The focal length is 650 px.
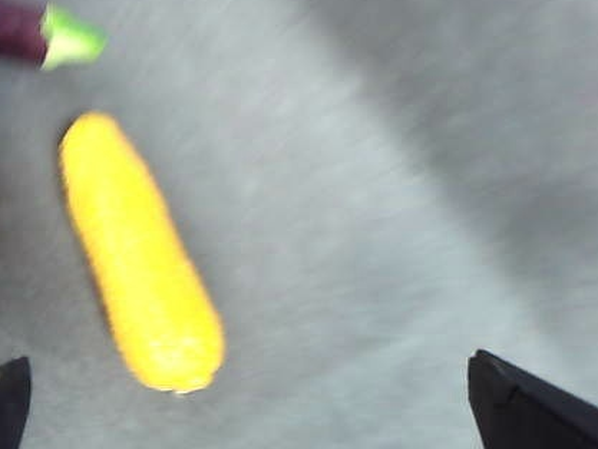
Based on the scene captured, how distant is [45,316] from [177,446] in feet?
0.276

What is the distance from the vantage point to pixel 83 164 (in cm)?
28.8

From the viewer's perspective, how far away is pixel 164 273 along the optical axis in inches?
10.79

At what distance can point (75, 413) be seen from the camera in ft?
0.910

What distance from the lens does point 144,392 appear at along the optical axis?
0.956 ft

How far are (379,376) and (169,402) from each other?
110mm

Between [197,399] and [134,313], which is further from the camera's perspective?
[197,399]

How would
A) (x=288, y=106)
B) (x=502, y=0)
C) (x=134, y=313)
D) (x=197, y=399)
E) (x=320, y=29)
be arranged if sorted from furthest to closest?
1. (x=502, y=0)
2. (x=320, y=29)
3. (x=288, y=106)
4. (x=197, y=399)
5. (x=134, y=313)

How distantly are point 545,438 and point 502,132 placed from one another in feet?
1.141

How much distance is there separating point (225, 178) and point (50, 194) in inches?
3.52

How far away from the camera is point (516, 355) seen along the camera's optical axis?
376 mm

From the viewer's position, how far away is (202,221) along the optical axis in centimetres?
33.2

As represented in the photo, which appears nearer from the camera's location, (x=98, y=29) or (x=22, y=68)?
(x=22, y=68)

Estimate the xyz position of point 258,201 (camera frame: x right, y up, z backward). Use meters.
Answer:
(-0.022, 0.012, -0.347)

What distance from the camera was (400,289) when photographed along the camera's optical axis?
1.186ft

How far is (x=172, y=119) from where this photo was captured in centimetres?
34.6

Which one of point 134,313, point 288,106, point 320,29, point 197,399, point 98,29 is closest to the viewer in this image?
point 134,313

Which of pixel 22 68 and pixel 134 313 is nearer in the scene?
pixel 134 313

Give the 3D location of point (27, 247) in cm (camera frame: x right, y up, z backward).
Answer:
(-12.6, -1.1, -29.4)

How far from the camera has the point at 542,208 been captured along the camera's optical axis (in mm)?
421

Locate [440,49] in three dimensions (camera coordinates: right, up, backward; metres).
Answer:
(0.091, 0.113, -0.435)

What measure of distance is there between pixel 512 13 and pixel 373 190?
194 mm

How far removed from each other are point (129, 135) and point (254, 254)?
8.9 centimetres
